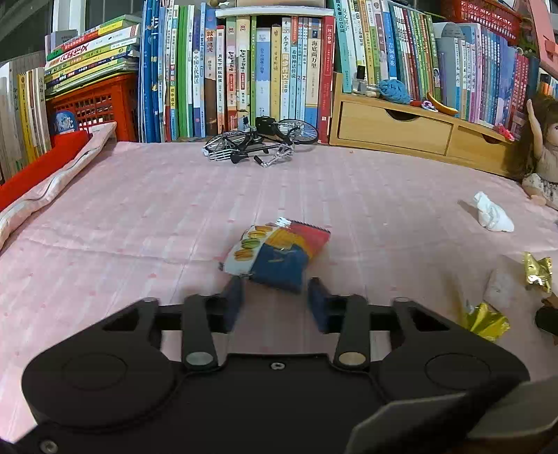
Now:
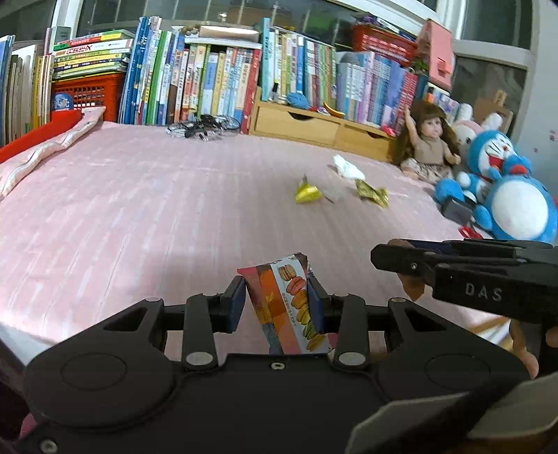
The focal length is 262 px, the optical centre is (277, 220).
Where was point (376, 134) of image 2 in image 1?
[492, 138]
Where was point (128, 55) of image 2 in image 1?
[136, 46]
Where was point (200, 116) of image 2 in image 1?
[254, 121]
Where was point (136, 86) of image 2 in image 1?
[155, 87]
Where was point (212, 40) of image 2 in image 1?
[257, 9]
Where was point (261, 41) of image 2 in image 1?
[330, 6]
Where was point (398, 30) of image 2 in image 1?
out of view
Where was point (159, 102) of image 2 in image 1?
[192, 105]
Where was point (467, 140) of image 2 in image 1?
out of view
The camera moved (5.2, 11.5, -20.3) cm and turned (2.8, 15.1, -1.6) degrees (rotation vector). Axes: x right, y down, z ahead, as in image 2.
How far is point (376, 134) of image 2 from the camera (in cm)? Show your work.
Same point in image 1: (492, 138)
Lens distortion: too large to triangulate
Estimated depth ≈ 72.4 cm
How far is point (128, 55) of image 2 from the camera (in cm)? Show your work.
Same point in image 1: (136, 46)
Lens distortion: too large to triangulate
Estimated depth ≈ 48.2 cm
